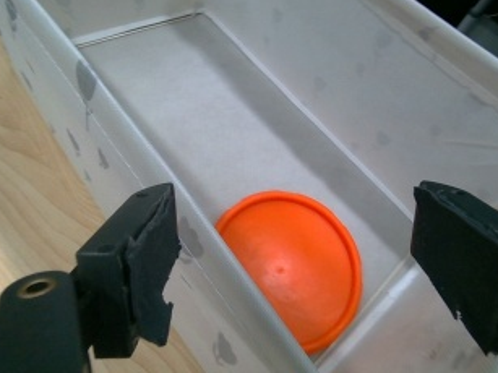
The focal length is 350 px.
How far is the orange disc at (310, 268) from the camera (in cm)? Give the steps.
Real span: about 15.1 cm
Edge pixels: (255, 193), (350, 323)
Span in the image = sqrt((350 - 255)^2 + (323 - 193)^2) = 161 px
Distance = focal length * real span / span in the image = 350 * 15.1 / 161 = 32.8 cm
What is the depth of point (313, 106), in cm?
45.2
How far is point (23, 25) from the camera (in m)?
0.20
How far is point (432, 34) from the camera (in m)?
0.30
